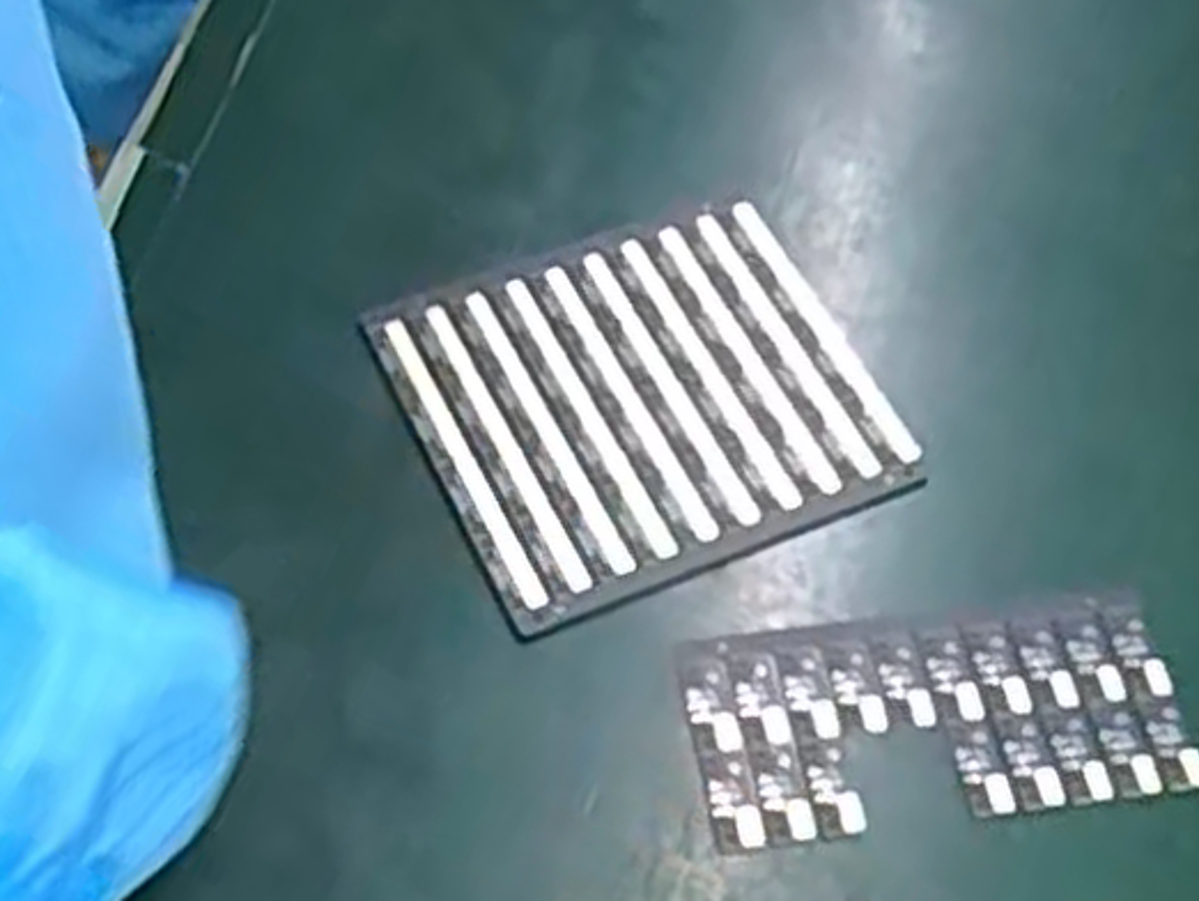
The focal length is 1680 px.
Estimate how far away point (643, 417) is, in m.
0.37
